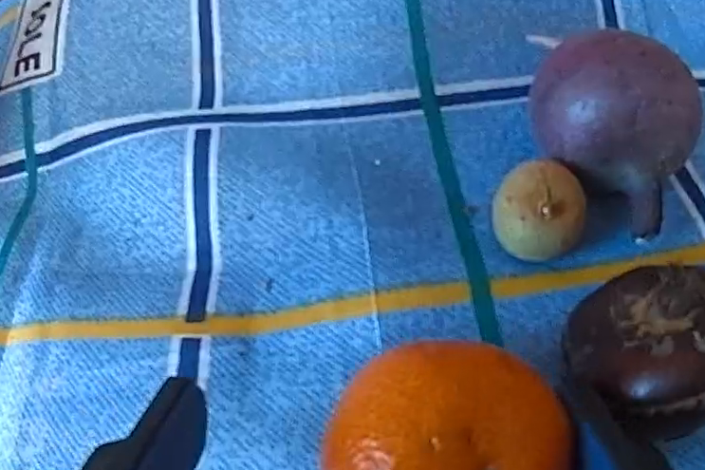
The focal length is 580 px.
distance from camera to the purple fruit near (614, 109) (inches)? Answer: 5.5 inches
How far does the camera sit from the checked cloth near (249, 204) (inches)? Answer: 6.8 inches
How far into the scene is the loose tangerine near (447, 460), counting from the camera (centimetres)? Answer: 8.8 centimetres
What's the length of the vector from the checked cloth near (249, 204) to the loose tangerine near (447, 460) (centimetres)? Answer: 10.8 centimetres
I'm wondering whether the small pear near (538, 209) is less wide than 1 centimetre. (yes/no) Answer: no
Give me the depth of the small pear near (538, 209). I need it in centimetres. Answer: 14.5 centimetres
